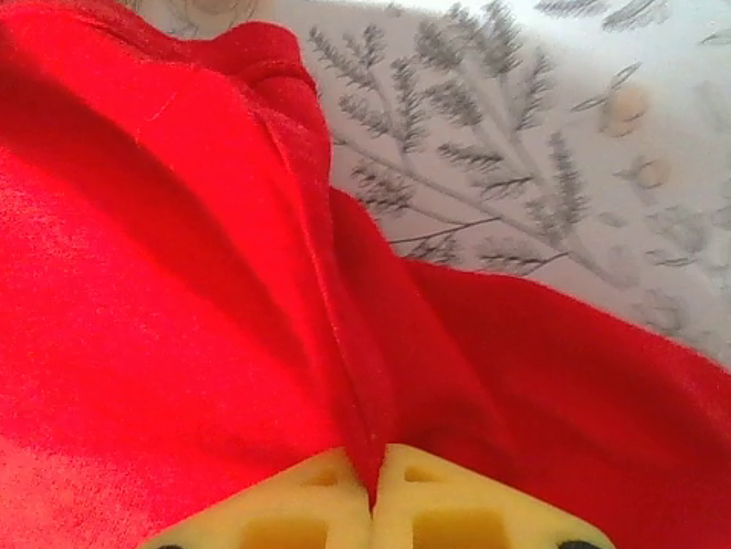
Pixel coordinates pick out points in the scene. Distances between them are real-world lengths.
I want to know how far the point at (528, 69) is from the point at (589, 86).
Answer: 1.7 cm
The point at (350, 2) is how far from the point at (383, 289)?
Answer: 8.7 cm
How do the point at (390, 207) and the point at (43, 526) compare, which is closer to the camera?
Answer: The point at (43, 526)
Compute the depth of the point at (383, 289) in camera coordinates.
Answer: 13.6 cm
